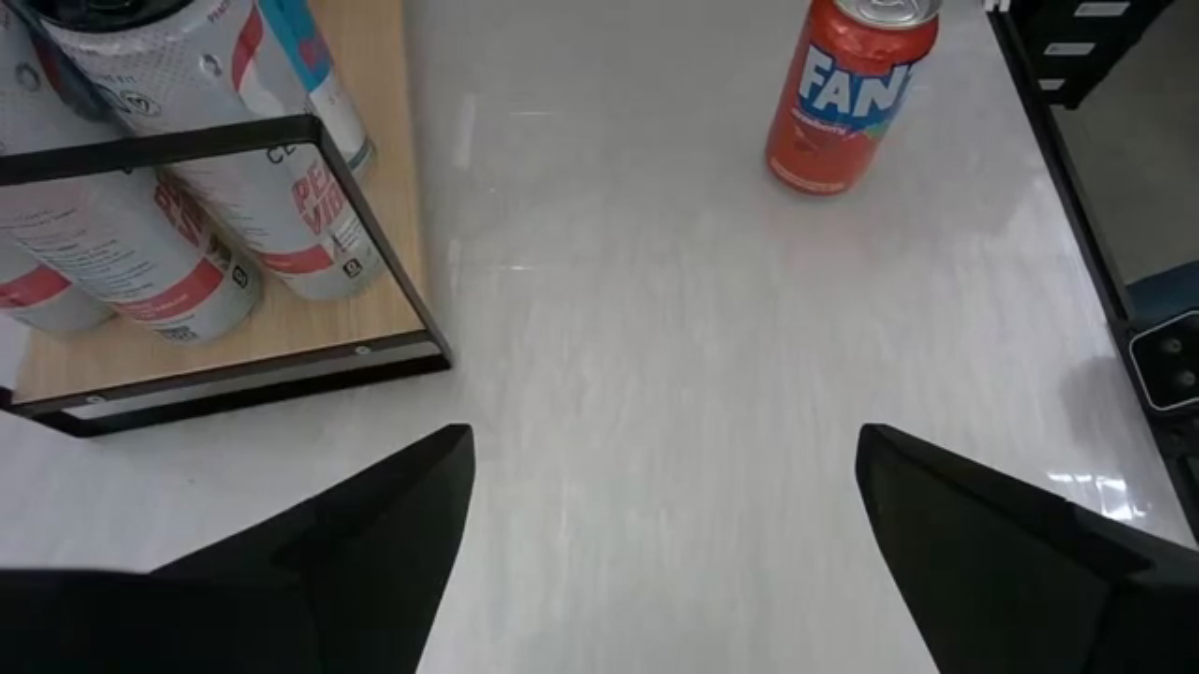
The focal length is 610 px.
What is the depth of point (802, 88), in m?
0.326
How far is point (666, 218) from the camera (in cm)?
38.1
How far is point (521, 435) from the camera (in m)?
0.321
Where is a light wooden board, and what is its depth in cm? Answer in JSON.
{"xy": [115, 356], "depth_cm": 28.9}
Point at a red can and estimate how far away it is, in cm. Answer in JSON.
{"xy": [868, 38], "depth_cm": 28.8}
